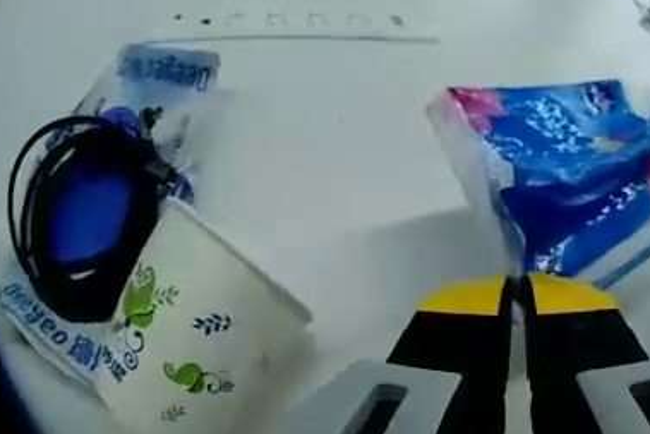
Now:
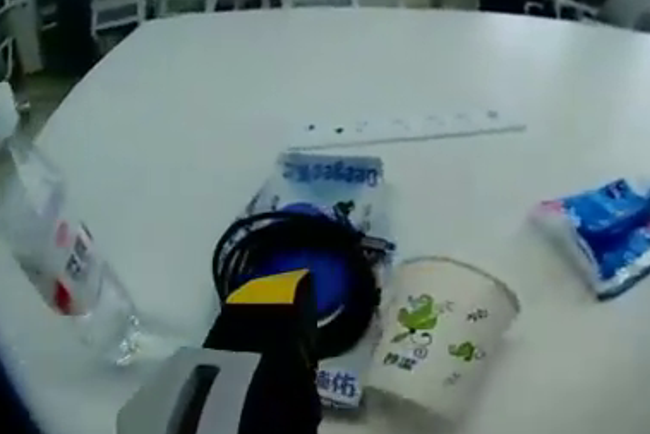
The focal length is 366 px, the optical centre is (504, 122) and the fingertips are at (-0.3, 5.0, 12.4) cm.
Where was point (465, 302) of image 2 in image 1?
[196, 296]
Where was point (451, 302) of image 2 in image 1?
[176, 291]
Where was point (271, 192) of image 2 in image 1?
[100, 93]
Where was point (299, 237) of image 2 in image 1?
[92, 153]
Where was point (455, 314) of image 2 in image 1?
[178, 313]
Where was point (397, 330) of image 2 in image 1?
[120, 312]
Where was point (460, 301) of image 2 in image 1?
[190, 291]
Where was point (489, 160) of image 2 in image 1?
[372, 74]
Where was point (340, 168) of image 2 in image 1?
[171, 65]
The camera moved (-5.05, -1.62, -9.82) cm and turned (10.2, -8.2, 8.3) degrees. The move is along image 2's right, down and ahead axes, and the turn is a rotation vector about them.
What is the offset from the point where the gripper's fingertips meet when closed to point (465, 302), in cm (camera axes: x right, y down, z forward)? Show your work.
In image 1: (196, 296)
Lens distortion: too large to triangulate
Depth ≈ 16.7 cm
Right of the camera ≈ -1.9 cm
Down from the camera ≈ 9.1 cm
Offset = (right, down, depth) - fingertips = (-1.9, 9.1, 16.7) - (-0.3, 5.0, 12.4) = (-1.6, 4.1, 4.3) cm
Is that point where the fingertips would close? no
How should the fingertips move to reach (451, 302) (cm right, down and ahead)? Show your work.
In image 1: (176, 291)
Lens distortion: too large to triangulate
Depth ≈ 16.4 cm
Right of the camera ≈ -2.6 cm
Down from the camera ≈ 8.9 cm
Offset = (right, down, depth) - fingertips = (-2.6, 8.9, 16.4) - (-0.3, 5.0, 12.4) = (-2.3, 3.9, 4.0) cm
Is that point where the fingertips would close? no
